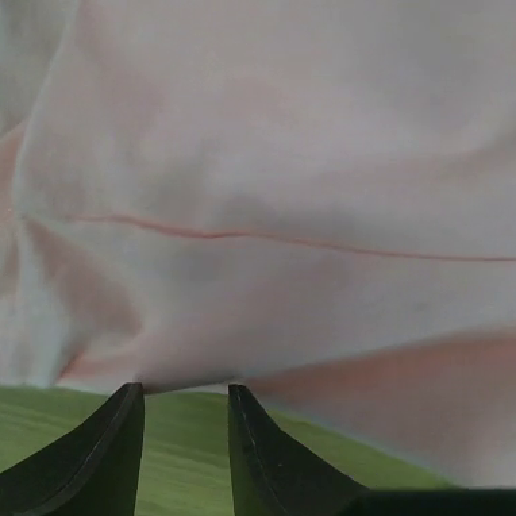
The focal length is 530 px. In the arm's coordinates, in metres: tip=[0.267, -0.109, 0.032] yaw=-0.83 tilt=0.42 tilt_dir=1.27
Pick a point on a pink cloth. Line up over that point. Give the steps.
Pink cloth: at (354, 208)
Where the gripper would land: (193, 374)
Offset right in the picture ≈ 0.040 m
Offset up in the picture ≈ 0.053 m
Picture right, in the arm's axes = (cos(yaw), sin(yaw)) = (cos(-0.83), sin(-0.83)) = (0.675, -0.738)
Picture up, in the arm's axes = (-sin(yaw), cos(yaw)) = (0.738, 0.675)
Move = offset right * picture right + offset up * picture up = 0.040 * (0.675, -0.738) + 0.053 * (0.738, 0.675) = (0.066, 0.006) m
New position = tip + move = (0.267, -0.109) + (0.066, 0.006) = (0.333, -0.103) m
Distance to move = sqrt(0.066^2 + 0.006^2) = 0.066 m
Lined up to begin with (within 0.02 m)? 0.066 >= 0.02, so no
